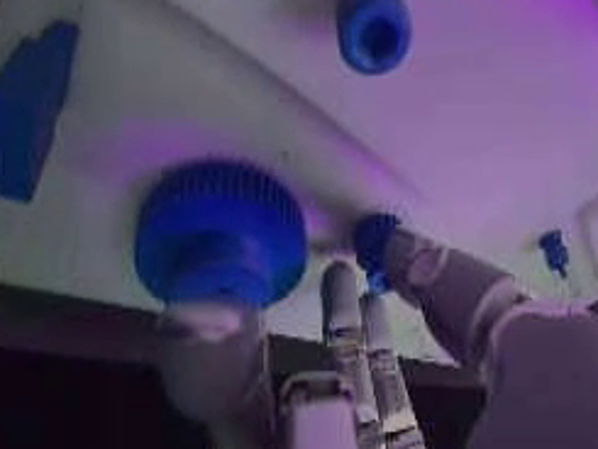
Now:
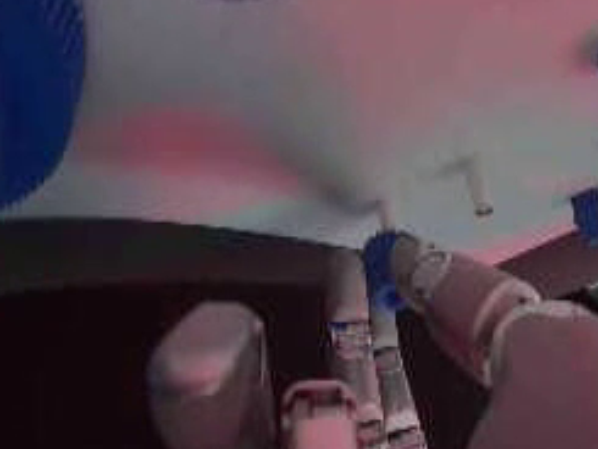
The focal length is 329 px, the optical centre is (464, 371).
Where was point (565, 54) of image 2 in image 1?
[518, 245]
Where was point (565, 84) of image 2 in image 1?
[521, 256]
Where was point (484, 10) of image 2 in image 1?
[475, 238]
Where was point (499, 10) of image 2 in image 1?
[482, 236]
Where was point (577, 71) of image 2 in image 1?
[527, 250]
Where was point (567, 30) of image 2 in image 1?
[518, 235]
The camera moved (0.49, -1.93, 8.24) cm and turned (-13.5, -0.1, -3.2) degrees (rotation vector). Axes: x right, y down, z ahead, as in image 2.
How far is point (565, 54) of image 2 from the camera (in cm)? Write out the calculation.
Same point in image 1: (518, 245)
Lens distortion: too large to triangulate
Estimated depth: about 8.0 cm
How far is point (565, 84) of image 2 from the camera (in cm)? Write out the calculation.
Same point in image 1: (521, 256)
Lens distortion: too large to triangulate
Estimated depth: about 9.2 cm
